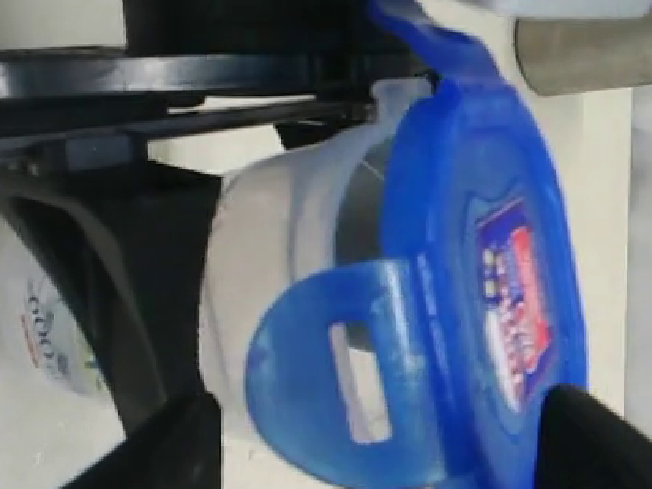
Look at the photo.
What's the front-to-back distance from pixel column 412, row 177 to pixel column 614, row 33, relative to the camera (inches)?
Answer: approx. 12.8 in
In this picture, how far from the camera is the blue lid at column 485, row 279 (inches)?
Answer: approx. 5.2 in
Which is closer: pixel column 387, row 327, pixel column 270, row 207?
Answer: pixel column 387, row 327
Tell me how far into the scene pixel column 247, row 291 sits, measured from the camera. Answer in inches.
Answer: approx. 6.1 in
